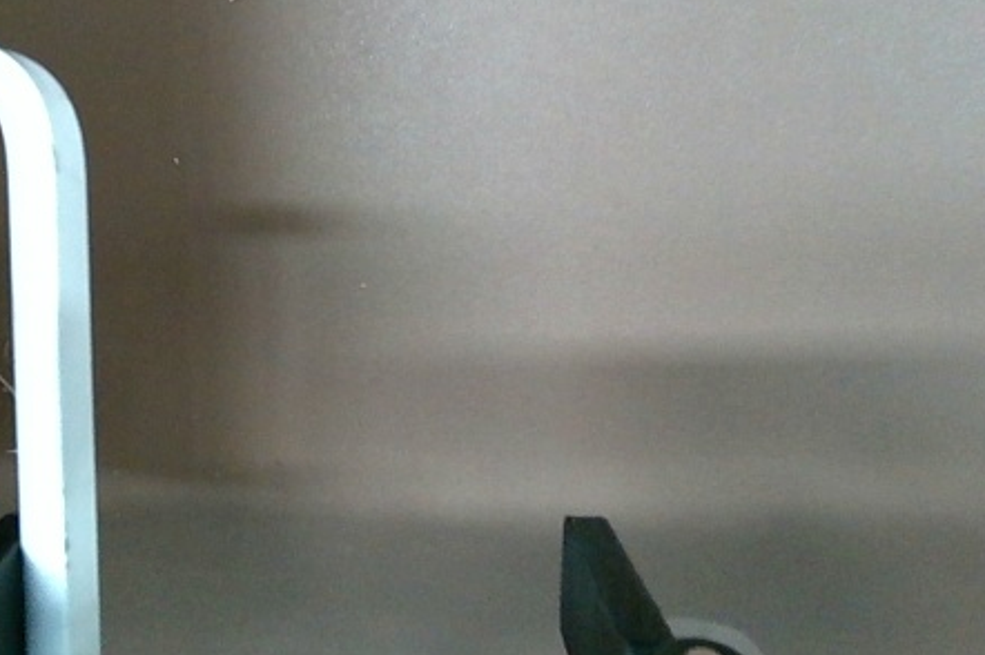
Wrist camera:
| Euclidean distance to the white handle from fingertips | 95 mm |
